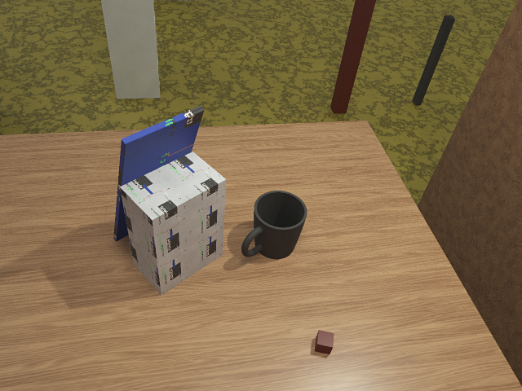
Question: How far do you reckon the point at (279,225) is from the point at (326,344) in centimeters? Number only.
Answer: 21

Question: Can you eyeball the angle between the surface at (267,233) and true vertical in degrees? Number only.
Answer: 4

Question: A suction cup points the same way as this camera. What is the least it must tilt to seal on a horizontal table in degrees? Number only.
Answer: 45

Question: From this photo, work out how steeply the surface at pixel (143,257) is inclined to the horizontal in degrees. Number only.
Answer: 90

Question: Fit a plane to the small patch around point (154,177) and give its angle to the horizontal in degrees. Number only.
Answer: 0

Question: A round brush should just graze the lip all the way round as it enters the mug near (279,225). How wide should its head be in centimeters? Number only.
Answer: 7

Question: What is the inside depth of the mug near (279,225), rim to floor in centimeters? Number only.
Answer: 7

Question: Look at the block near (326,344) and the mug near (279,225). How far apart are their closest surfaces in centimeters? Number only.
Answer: 13

